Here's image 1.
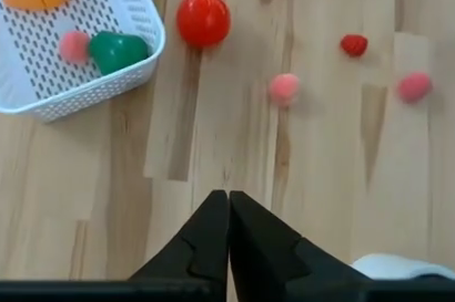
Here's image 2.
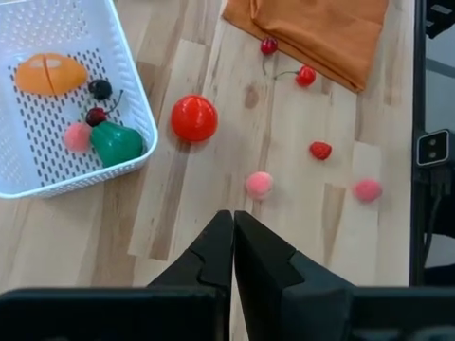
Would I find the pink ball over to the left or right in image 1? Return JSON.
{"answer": "left"}

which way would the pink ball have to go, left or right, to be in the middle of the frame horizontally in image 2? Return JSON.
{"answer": "right"}

